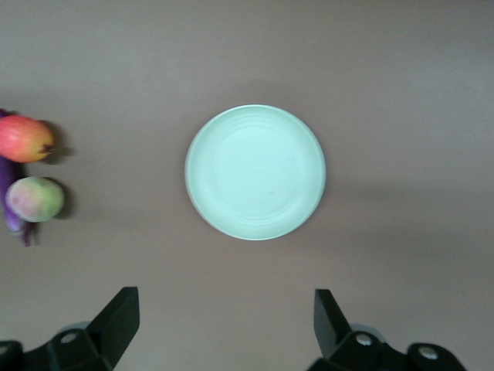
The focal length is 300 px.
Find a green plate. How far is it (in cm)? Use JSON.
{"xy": [255, 171], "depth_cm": 51.1}
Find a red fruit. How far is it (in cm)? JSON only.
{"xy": [25, 138], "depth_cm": 46.8}
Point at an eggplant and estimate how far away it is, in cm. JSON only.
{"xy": [6, 174], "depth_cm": 52.1}
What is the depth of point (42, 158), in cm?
50.3
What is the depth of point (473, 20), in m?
0.439
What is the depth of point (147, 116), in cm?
50.9
